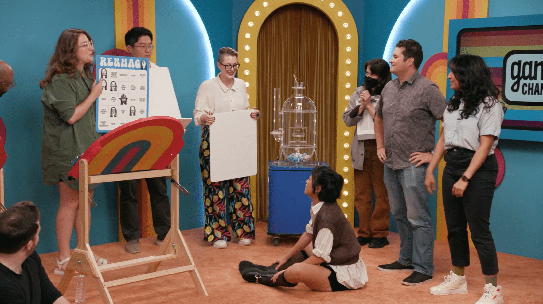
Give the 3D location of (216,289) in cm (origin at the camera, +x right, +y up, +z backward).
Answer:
(-33, -83, -315)

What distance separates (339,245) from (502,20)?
2.18 meters

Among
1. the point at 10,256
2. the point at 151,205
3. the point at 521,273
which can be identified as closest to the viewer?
the point at 10,256

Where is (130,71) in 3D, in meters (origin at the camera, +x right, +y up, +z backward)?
(-0.86, 0.49, -3.13)

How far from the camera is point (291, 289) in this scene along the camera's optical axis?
10.3 ft

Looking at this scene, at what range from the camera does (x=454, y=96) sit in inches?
117

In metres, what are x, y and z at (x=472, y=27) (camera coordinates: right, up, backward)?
(1.55, 0.96, -4.00)

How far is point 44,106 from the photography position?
3.29 m

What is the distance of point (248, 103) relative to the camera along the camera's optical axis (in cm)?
427

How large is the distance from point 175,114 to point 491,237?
218 centimetres

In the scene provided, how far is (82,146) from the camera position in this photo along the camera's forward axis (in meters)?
3.30

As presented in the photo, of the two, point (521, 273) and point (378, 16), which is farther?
point (378, 16)

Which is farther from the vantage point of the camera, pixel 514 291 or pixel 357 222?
pixel 357 222

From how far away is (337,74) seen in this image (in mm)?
4777

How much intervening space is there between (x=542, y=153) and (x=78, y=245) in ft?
10.7

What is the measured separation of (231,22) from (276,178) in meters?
1.58

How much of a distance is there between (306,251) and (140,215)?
1717mm

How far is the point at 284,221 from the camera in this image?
13.5 feet

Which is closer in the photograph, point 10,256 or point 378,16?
point 10,256

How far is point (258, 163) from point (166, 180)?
926 mm

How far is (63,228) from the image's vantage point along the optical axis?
3.32 meters

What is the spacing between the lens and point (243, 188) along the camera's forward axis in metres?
4.22

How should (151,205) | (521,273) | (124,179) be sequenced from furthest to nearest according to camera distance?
(151,205)
(521,273)
(124,179)
